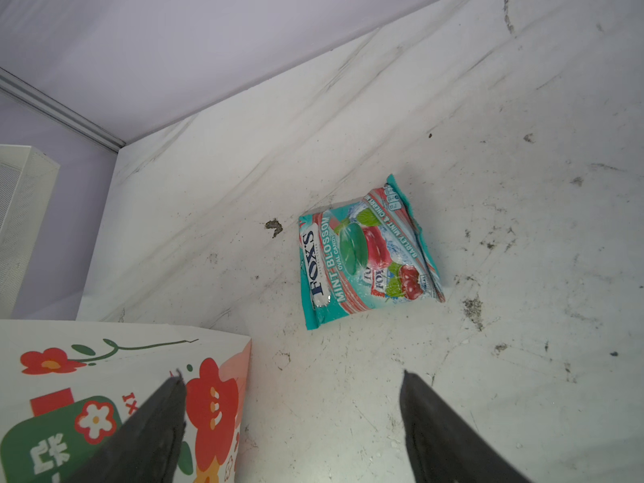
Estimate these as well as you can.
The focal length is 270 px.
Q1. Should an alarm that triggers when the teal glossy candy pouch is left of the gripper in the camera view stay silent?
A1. yes

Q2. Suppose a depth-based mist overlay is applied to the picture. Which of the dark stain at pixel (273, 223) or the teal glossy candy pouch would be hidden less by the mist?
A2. the teal glossy candy pouch

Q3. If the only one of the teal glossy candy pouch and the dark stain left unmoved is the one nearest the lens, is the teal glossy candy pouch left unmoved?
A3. yes

